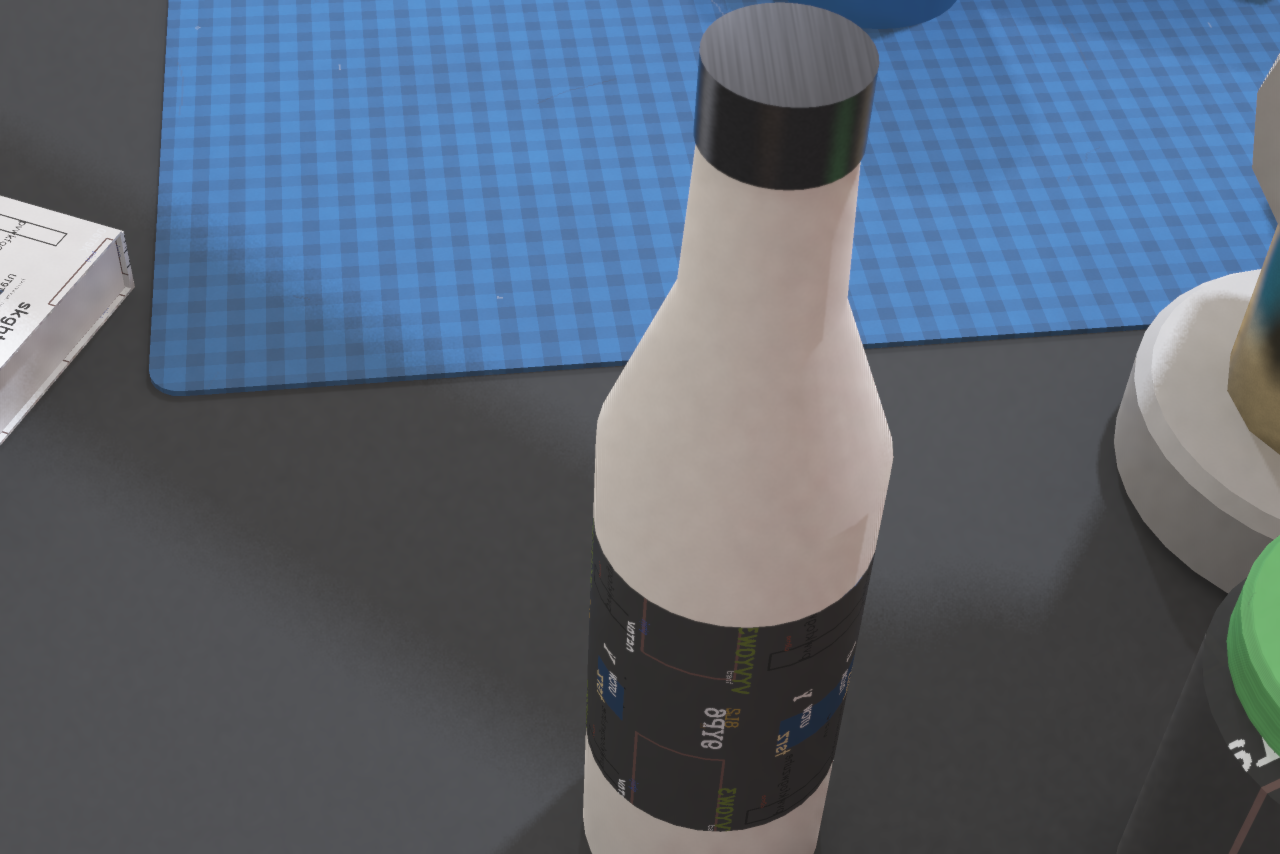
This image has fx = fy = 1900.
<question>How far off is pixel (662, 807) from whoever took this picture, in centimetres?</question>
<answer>43.0 centimetres</answer>
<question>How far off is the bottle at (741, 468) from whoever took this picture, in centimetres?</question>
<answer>35.4 centimetres</answer>
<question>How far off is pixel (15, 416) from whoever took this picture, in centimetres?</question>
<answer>56.7 centimetres</answer>
